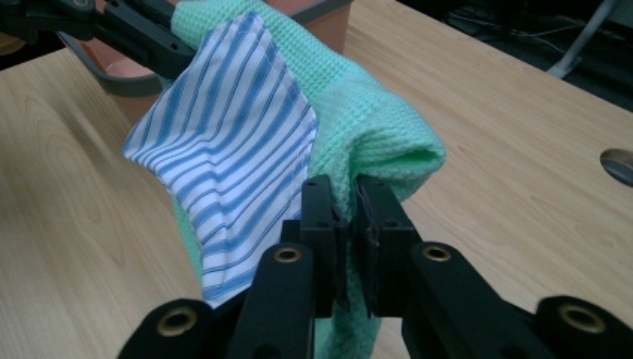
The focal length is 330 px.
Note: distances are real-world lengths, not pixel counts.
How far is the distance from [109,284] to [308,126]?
212mm

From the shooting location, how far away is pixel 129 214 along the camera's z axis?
268 mm

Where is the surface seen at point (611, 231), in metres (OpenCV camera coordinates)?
(0.244, 0.042, 0.265)

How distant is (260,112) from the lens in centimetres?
13.1

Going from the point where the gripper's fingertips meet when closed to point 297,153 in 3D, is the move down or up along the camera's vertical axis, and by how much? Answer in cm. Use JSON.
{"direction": "up", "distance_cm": 1.8}

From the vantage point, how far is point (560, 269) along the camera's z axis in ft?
0.80

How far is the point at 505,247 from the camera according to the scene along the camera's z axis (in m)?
0.26

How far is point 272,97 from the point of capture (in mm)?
126

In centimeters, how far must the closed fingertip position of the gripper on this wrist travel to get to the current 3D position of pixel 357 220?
2.2

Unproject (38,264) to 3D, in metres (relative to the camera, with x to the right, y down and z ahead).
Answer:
(-0.209, 0.063, 0.243)

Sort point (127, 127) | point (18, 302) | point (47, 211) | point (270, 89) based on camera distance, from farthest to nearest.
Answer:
point (127, 127), point (47, 211), point (18, 302), point (270, 89)

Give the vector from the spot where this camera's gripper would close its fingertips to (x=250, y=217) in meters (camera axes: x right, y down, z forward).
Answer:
(-0.033, 0.005, 0.007)

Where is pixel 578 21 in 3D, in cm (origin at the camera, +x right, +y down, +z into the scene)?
(127.2, -76.6, 155.4)

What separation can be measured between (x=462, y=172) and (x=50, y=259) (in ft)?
1.14

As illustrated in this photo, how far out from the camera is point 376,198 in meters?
0.09

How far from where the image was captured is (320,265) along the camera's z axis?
0.07 metres

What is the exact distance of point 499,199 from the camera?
28.1 centimetres

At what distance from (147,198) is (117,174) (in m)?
0.04

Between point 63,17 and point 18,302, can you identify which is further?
point 18,302

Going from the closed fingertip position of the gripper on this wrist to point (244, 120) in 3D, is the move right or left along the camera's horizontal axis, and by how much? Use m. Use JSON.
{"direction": "left", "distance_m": 0.039}

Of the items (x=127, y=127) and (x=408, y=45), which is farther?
(x=408, y=45)

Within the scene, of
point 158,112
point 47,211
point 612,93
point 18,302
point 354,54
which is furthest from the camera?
point 612,93

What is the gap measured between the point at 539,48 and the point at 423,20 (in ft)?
4.78

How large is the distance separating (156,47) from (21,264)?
22.1cm

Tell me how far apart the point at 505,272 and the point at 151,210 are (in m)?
0.29

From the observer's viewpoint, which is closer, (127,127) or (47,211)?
(47,211)

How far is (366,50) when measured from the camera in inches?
16.05
